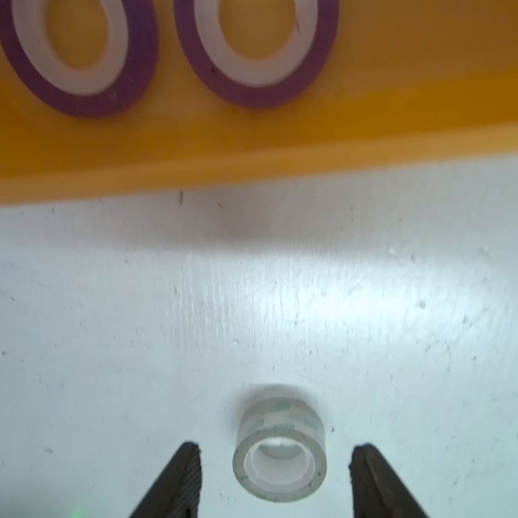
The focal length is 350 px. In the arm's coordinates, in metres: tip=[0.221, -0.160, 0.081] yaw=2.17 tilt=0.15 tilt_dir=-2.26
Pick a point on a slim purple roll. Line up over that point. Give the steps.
Slim purple roll: at (96, 105)
Where the gripper would land: (279, 333)
Offset right in the picture ≈ -0.066 m
Offset up in the picture ≈ 0.091 m
Picture right, in the arm's axes = (cos(yaw), sin(yaw)) = (cos(2.17), sin(2.17)) = (-0.564, 0.826)
Picture up, in the arm's axes = (-sin(yaw), cos(yaw)) = (-0.826, -0.564)
Move = offset right × picture right + offset up × picture up = -0.066 × (-0.564, 0.826) + 0.091 × (-0.826, -0.564) = (-0.038, -0.106) m
Goal = tip + move = (0.221, -0.160) + (-0.038, -0.106) = (0.183, -0.266) m
Length of the move = √((-0.038)² + (-0.106)²) = 0.113 m
Already lined up (within 0.02 m)? 0.113 ≥ 0.02, so no
